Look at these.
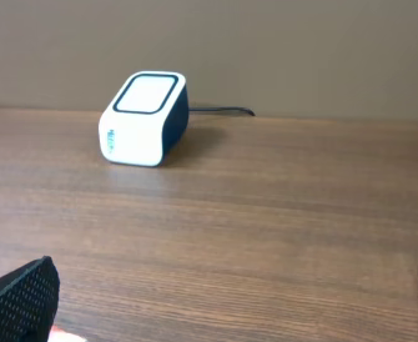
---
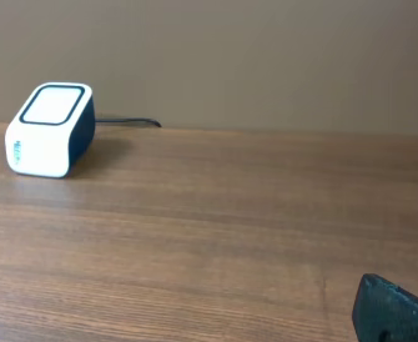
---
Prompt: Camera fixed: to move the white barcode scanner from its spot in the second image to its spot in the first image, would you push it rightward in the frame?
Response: yes

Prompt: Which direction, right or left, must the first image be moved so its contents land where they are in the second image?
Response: left

